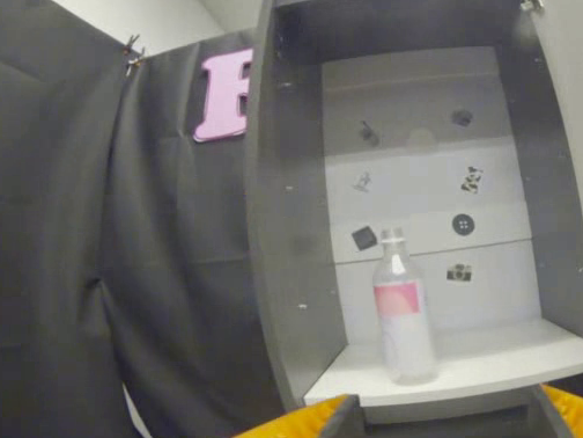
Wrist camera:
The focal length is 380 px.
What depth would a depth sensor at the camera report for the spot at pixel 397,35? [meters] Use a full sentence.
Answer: The spot at pixel 397,35 is at a depth of 0.621 metres.
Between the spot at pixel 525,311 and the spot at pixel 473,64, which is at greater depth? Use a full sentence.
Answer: Comparing the spot at pixel 473,64 and the spot at pixel 525,311, the more distant object is the spot at pixel 473,64.
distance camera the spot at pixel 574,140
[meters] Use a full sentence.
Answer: From the viewpoint of this photo, the spot at pixel 574,140 is 0.303 metres away.
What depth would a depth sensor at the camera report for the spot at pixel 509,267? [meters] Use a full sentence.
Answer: The image puts the spot at pixel 509,267 at a depth of 0.585 metres.
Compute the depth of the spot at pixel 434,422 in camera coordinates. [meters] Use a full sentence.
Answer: From the lens, the spot at pixel 434,422 is about 0.576 metres away.
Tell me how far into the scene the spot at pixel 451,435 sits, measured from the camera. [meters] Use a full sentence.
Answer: In camera coordinates, the spot at pixel 451,435 has a depth of 0.509 metres.
